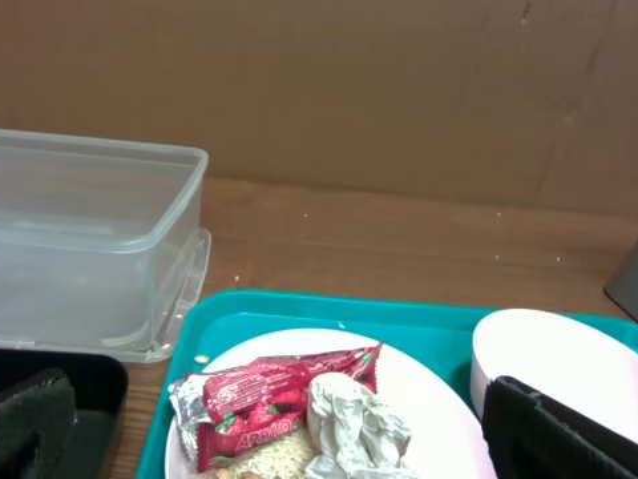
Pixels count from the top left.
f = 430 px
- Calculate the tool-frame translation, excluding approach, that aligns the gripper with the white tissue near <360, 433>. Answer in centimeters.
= 4 right, then 11 down
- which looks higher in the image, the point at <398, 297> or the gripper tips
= the point at <398, 297>
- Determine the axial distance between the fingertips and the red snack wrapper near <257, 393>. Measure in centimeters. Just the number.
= 11
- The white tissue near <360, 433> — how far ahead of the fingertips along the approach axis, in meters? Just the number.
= 0.08
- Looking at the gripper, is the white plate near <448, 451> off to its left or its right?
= right
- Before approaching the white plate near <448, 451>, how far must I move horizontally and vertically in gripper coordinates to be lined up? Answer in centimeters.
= 10 right, then 16 down
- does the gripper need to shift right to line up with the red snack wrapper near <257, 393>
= no
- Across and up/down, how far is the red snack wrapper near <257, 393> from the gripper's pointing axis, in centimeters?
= 1 left, then 11 down
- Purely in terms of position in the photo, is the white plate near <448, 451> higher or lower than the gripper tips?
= lower
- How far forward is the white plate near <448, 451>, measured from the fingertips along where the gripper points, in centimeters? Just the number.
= 11
